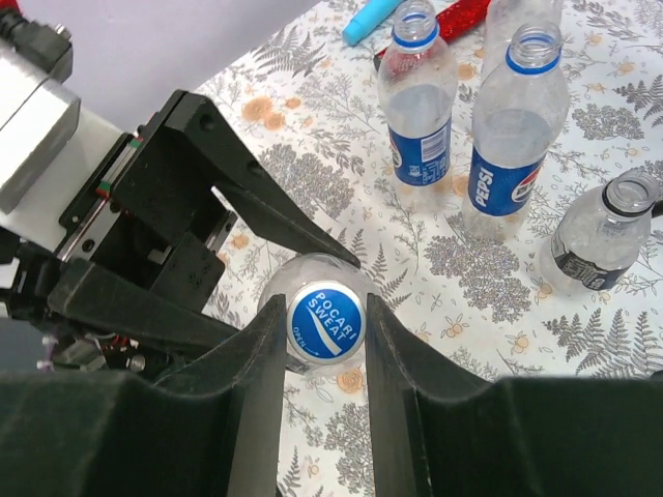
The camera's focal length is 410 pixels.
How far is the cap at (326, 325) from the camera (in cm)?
14.5
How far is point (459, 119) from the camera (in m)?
0.50
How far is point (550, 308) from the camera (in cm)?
39.2
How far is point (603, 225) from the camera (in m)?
0.29
